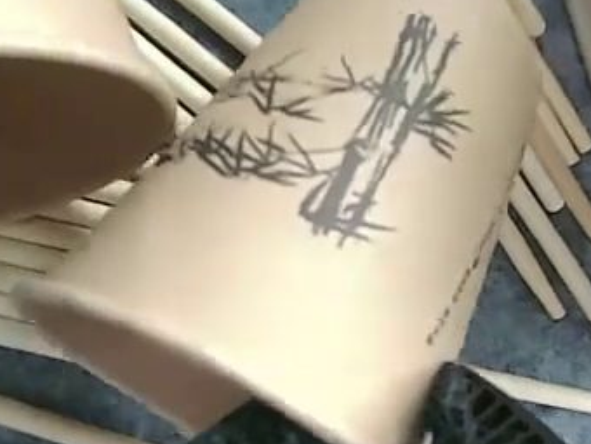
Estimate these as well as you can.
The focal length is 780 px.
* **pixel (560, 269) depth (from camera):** 199 mm.
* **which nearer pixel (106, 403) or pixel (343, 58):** Pixel (343, 58).
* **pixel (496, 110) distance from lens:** 137 mm.
